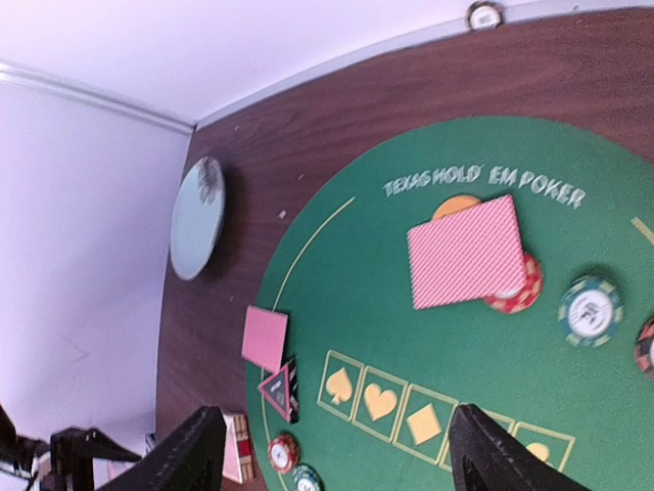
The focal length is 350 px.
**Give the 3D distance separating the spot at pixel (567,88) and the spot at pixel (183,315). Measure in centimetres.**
61 cm

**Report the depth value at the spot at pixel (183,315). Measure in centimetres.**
56 cm

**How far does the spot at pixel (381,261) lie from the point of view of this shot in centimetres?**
29 cm

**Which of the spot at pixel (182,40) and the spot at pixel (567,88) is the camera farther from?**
The spot at pixel (182,40)

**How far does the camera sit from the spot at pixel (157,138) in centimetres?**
64 cm

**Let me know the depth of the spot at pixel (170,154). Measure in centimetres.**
66 cm

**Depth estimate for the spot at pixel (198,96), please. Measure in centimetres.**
56 cm

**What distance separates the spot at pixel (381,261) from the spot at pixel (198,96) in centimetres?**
48 cm

